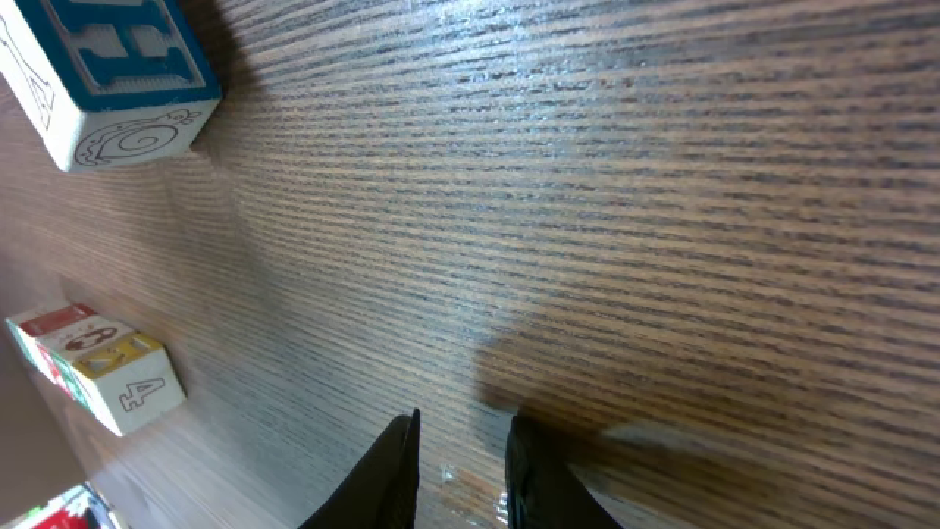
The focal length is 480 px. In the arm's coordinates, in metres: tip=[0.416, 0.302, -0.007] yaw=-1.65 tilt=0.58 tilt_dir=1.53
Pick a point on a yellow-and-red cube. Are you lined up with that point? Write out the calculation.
Yellow-and-red cube: at (94, 366)
Spot straight below the gripper: (484, 415)
Error right in the image ≈ -0.184 m
Error up in the image ≈ -0.056 m, ignoring height (the point only appears above the landing spot because of the viewpoint)
Image right, in the arm's axes = (cos(yaw), sin(yaw)) = (cos(-1.65), sin(-1.65)) = (-0.079, -0.997)
Image up, in the arm's axes = (-sin(yaw), cos(yaw)) = (0.997, -0.079)
Move = error right · image right + error up · image up = -0.184 · (-0.079, -0.997) + (-0.056) · (0.997, -0.079) = (-0.041, 0.188) m
Target = tip + move = (0.416, 0.302) + (-0.041, 0.188) = (0.375, 0.490) m
Distance to move = √((-0.041)² + 0.188²) = 0.192 m
Lined up (within 0.02 m)? 0.192 ≥ 0.02, so no
